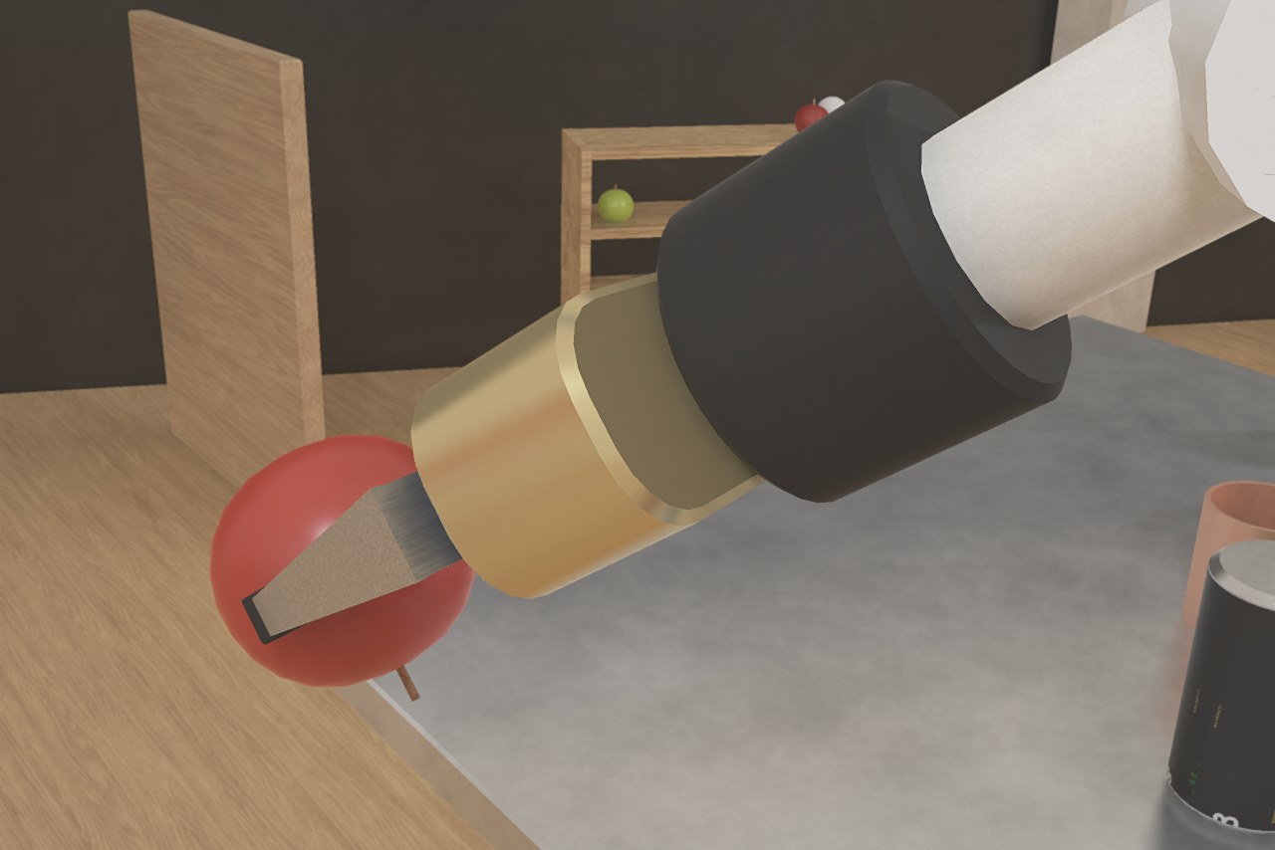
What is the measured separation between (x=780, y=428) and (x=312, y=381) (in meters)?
2.225

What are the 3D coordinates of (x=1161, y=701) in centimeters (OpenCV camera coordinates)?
(27.7, 14.6, 77.3)

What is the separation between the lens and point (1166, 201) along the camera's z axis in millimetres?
259

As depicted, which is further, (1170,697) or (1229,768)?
(1170,697)

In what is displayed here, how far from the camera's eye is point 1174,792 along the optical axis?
693 mm

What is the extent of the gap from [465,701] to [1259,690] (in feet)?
1.247

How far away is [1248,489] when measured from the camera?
0.852 m

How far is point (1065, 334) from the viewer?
1.011ft

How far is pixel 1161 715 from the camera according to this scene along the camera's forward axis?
0.761 m

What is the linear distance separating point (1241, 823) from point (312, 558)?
511mm

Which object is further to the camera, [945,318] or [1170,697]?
[1170,697]

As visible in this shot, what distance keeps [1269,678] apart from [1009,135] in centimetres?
45.3

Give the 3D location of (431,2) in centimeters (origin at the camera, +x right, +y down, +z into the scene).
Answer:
(-43.8, -89.9, 311.3)

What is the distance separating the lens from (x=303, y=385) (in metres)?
2.433

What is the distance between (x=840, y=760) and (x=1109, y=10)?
2968 mm

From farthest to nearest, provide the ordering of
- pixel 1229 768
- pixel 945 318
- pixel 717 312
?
pixel 1229 768
pixel 717 312
pixel 945 318

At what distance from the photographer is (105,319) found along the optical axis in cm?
320.7

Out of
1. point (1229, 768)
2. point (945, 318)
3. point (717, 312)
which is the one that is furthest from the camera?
point (1229, 768)

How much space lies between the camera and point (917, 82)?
344.1cm

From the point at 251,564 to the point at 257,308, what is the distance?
7.283ft

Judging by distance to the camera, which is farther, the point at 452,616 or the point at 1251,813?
the point at 1251,813

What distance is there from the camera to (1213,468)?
1056 millimetres

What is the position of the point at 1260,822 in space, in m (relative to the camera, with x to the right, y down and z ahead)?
(0.283, 0.181, 0.666)
